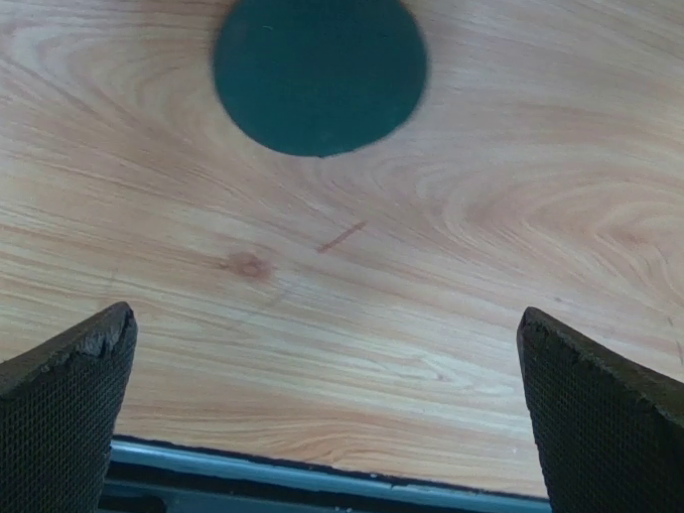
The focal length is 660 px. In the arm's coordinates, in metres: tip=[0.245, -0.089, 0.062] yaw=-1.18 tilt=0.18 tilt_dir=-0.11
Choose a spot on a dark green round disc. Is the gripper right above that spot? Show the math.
Dark green round disc: at (321, 48)
Where the gripper would land: (310, 173)
Error right in the picture ~ 0.002 m
Error up in the picture ~ 0.045 m
Picture right, in the arm's axes = (cos(yaw), sin(yaw)) = (cos(-1.18), sin(-1.18)) = (0.381, -0.925)
Picture up, in the arm's axes = (-sin(yaw), cos(yaw)) = (0.925, 0.381)
Move = error right * picture right + error up * picture up = 0.002 * (0.381, -0.925) + 0.045 * (0.925, 0.381) = (0.042, 0.015) m
New position = tip + move = (0.245, -0.089) + (0.042, 0.015) = (0.287, -0.074) m
Length of the move = sqrt(0.042**2 + 0.015**2) = 0.045 m
Lined up (within 0.02 m)? 0.045 >= 0.02, so no
